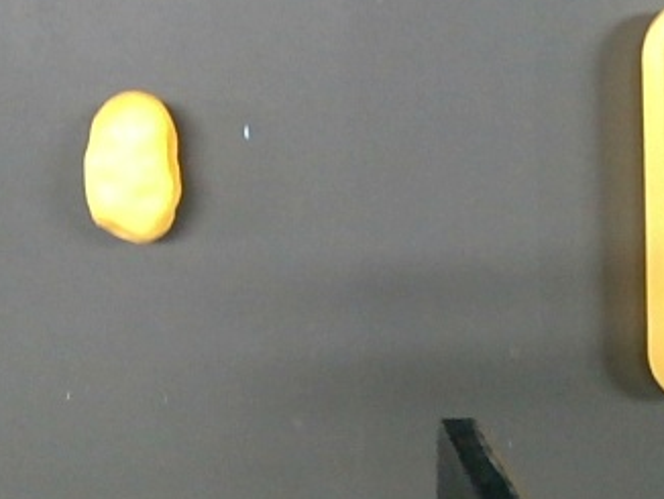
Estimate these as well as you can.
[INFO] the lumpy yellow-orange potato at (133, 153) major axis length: 0.094 meters
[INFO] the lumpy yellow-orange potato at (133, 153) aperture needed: 0.058 meters
